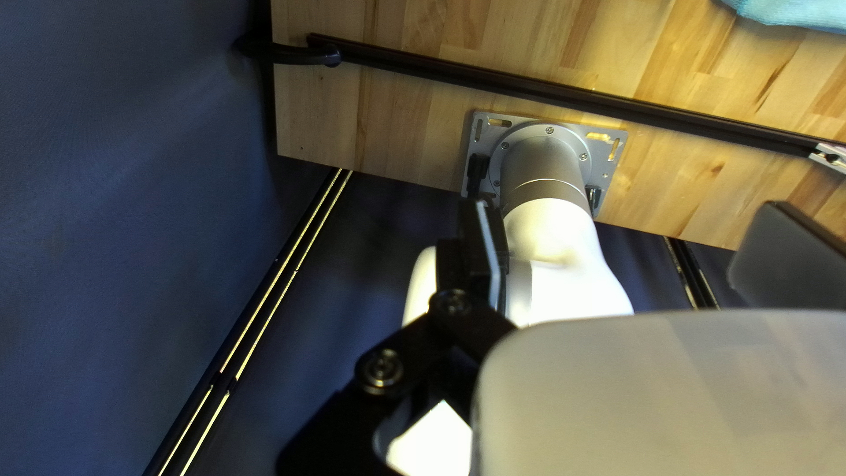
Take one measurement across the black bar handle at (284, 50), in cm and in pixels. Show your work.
True size ≈ 12.0 cm
Endpoints: (234, 44), (341, 58)
Size in pixels = √((341 - 234)² + (58 - 44)²) = 108 px
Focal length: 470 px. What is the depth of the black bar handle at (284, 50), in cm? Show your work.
Distance = focal length · true size / size in pixels = 470 · 12.0 / 108 = 52.2 cm
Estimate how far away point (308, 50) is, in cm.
51.8
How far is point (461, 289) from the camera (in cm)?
10.9
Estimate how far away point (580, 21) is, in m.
0.491
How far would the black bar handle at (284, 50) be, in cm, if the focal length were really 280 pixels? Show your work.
Distance = focal length · true size / size in pixels = 280 · 12.0 / 108 = 31.1 cm
